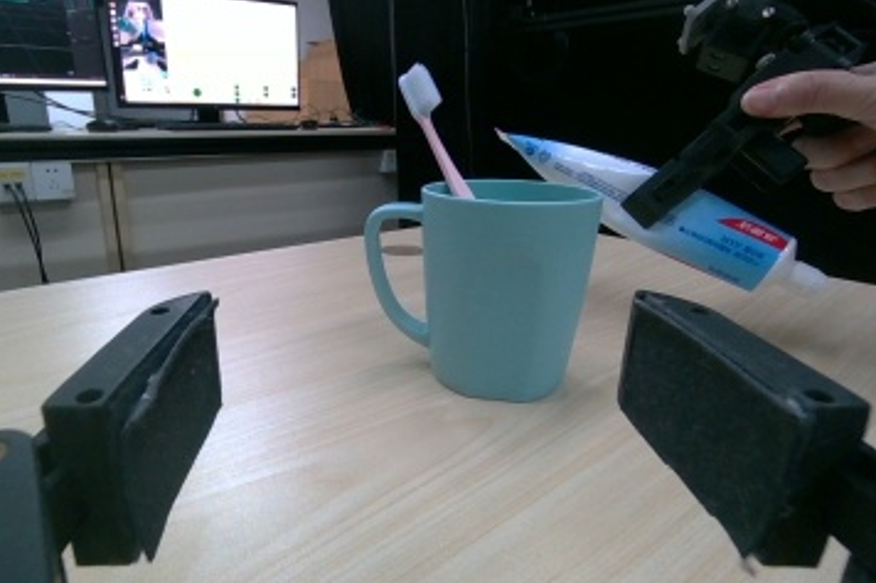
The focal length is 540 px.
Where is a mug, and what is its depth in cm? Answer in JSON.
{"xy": [498, 289], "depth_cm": 24.3}
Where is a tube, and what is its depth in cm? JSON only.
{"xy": [680, 215], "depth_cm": 32.1}
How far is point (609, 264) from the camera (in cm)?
51.3
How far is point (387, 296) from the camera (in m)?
0.294
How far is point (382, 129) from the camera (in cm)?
145.6
